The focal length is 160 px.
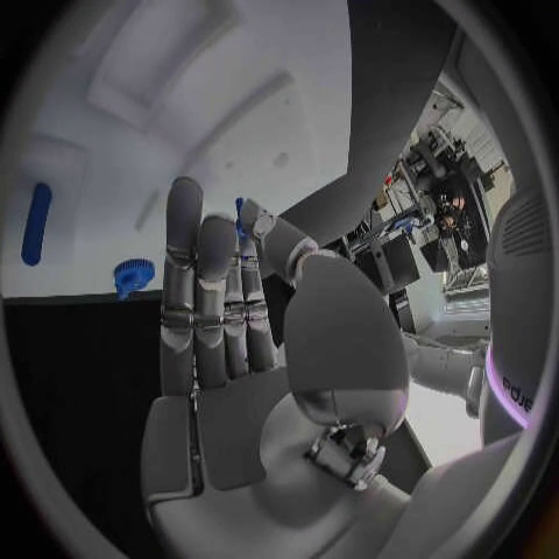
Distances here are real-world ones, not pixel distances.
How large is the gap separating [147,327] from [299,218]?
0.717m

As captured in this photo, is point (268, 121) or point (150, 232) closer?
point (268, 121)

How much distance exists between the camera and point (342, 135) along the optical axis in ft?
0.439

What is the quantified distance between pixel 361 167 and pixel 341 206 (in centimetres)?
11.9

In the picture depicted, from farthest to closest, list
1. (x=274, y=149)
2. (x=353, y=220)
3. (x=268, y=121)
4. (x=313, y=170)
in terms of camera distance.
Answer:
(x=353, y=220)
(x=313, y=170)
(x=274, y=149)
(x=268, y=121)

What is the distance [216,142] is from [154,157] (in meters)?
0.046

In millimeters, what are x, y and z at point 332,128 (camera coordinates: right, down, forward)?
(56, -118, 122)

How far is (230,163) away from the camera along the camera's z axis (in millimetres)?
117

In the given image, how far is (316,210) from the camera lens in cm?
29.4

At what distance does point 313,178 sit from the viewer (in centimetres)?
18.9

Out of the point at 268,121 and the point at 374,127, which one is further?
the point at 374,127

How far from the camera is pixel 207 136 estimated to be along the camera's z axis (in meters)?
0.088

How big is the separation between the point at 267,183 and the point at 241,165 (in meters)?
0.043

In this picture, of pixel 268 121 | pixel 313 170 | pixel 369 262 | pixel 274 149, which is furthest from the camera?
pixel 369 262

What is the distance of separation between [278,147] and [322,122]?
45 mm

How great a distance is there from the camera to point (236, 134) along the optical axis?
9.6 centimetres

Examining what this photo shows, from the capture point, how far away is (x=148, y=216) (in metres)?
0.118

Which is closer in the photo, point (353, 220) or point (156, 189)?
point (156, 189)

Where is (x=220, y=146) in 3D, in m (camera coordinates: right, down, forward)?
(-0.041, -0.080, 0.099)

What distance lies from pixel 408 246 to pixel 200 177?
1.239 meters

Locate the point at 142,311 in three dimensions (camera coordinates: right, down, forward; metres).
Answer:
(-0.594, 0.118, 0.549)

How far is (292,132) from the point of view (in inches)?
4.46

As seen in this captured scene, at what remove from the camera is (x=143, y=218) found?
0.383 ft
